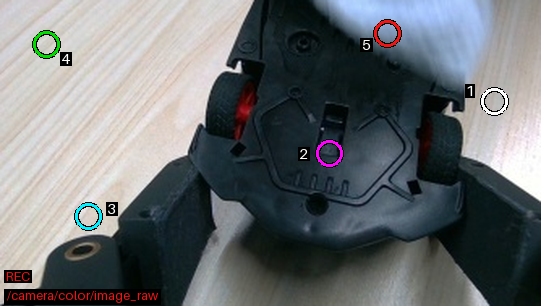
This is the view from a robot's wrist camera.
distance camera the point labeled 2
approx. 8.1cm
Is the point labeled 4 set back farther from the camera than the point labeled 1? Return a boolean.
true
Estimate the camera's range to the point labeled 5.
approx. 8.2cm
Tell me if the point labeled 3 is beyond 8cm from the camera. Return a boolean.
true
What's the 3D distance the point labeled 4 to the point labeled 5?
approx. 17.8cm
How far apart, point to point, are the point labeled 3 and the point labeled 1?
approx. 15.0cm
